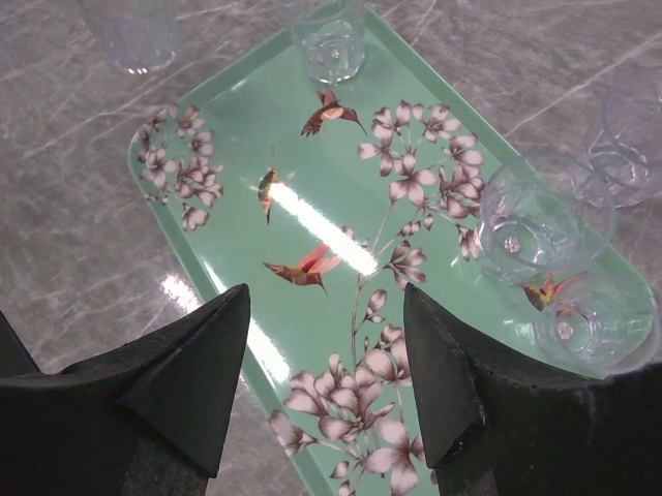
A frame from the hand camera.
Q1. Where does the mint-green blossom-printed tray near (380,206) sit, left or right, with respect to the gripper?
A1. Right.

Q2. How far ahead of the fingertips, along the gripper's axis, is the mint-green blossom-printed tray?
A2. 19.0 cm.

